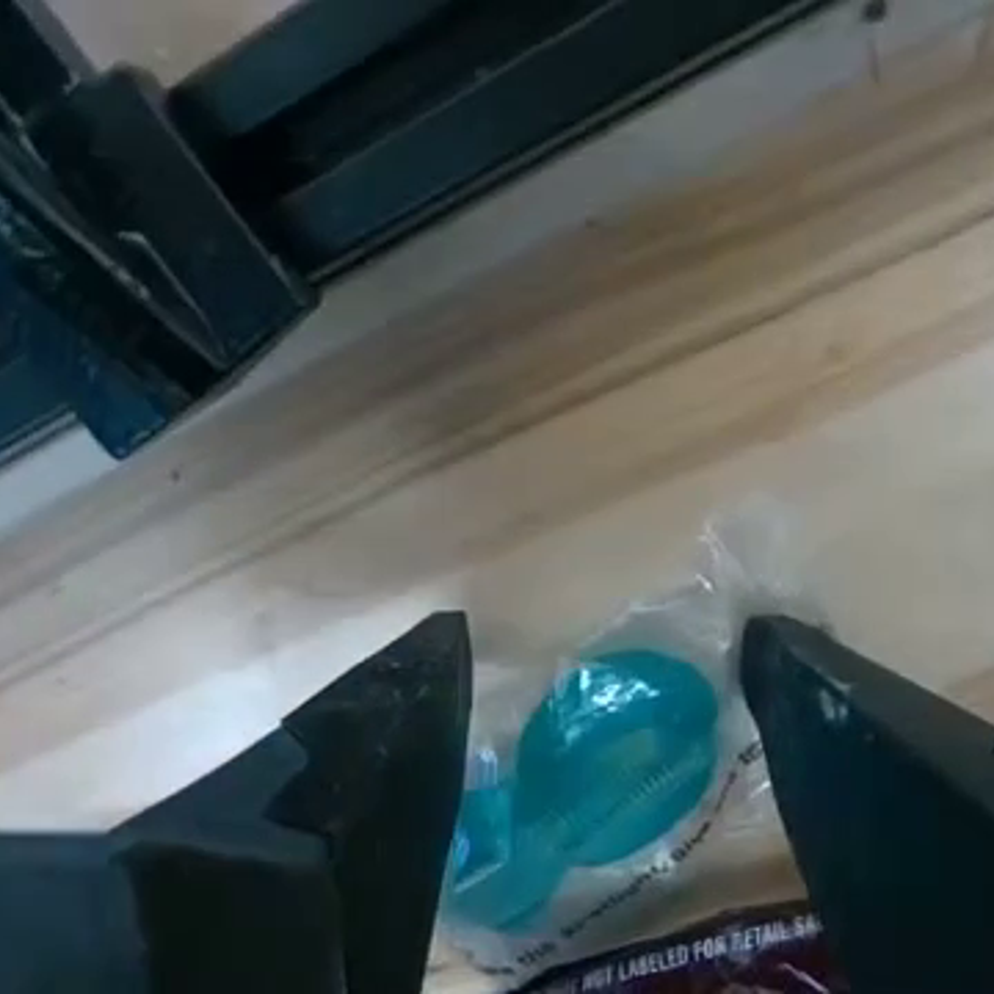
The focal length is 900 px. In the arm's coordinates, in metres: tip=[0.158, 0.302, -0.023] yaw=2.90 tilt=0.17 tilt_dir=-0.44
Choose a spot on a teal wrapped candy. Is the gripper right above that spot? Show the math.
Teal wrapped candy: at (592, 768)
Spot straight below the gripper: (630, 661)
Offset right in the image ≈ -0.003 m
Offset up in the image ≈ -0.006 m
Image right, in the arm's axes = (cos(yaw), sin(yaw)) = (cos(2.90), sin(2.90)) = (-0.971, 0.239)
Image up, in the arm's axes = (-sin(yaw), cos(yaw)) = (-0.239, -0.971)
Move = offset right * image right + offset up * image up = -0.003 * (-0.971, 0.239) + (-0.006) * (-0.239, -0.971) = (0.004, 0.005) m
New position = tip + move = (0.158, 0.302) + (0.004, 0.005) = (0.162, 0.307) m
Distance to move = sqrt(0.004^2 + 0.005^2) = 0.006 m
Lined up (within 0.02 m)? 0.006 < 0.02, so yes
